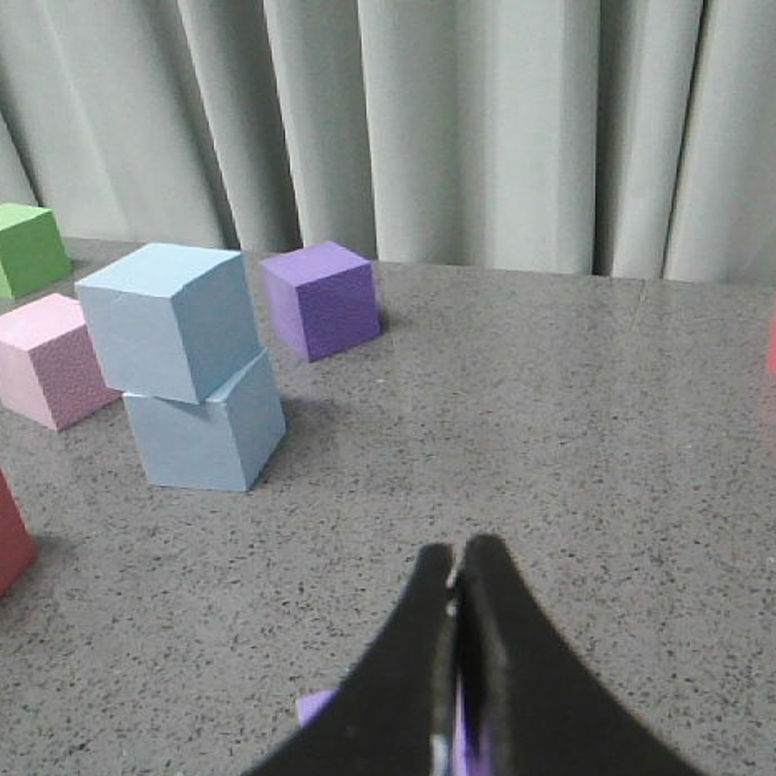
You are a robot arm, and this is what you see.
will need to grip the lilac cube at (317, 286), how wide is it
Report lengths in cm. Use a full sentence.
The true width of the lilac cube at (317, 286) is 8.0 cm.
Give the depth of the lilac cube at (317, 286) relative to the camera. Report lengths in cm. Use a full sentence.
The image puts the lilac cube at (317, 286) at a depth of 56.0 cm.
